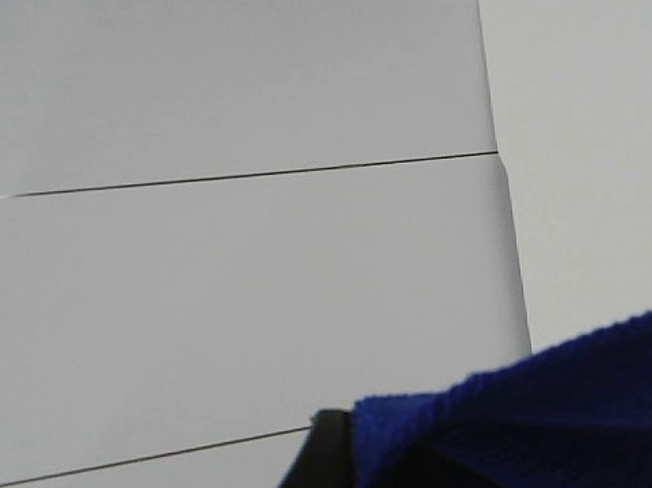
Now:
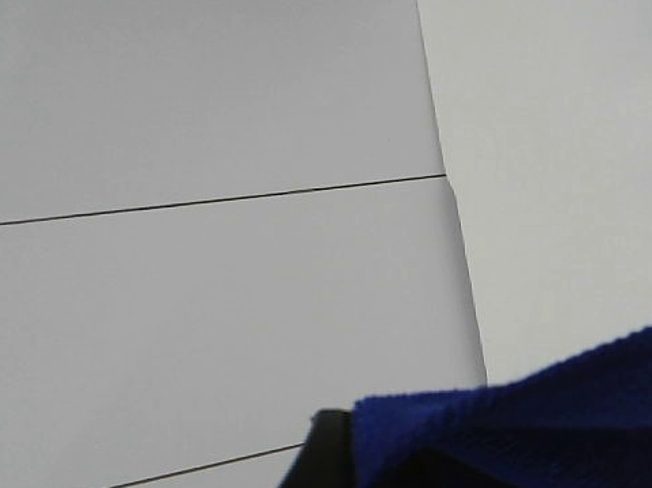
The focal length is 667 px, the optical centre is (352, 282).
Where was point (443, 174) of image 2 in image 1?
[495, 151]
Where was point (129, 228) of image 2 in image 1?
[176, 200]
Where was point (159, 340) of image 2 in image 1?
[203, 313]
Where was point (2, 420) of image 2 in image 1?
[50, 386]
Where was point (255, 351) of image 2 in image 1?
[298, 327]
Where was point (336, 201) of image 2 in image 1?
[384, 177]
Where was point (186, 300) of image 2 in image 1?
[231, 273]
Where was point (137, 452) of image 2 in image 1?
[180, 422]
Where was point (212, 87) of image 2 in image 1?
[261, 59]
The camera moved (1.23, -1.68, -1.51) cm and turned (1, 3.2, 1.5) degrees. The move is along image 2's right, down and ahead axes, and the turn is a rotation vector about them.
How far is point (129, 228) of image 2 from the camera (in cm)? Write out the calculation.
Same point in image 1: (176, 200)
Lens distortion: small
Corrected for the turn = (176, 200) rotated by (-1, -3.2, -1.5) degrees = (134, 216)
Parallax in y = 216 - 228 = -12 px
Pixels from centre = 216 - 282 = -66 px
Depth = (focal length * move down - pixels from centre * move ahead) / parallax = (667 * (-1.68) - (-66) * (-1.51)) / (-12) = (-1120.56 - 99.66) / (-12) = -1220.22 / (-12) = 101.7 cm
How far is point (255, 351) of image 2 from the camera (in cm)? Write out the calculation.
Same point in image 1: (298, 327)
Lens distortion: small
Corrected for the turn = (298, 327) rotated by (-1, -3.2, -1.5) degrees = (262, 341)
Parallax in y = 341 - 351 = -10 px
Pixels from centre = 341 - 282 = 59 px
Depth = (focal length * move down - pixels from centre * move ahead) / parallax = (667 * (-1.68) - 59 * (-1.51)) / (-10) = (-1120.56 - (-89.09)) / (-10) = -1031.47 / (-10) = 103.1 cm
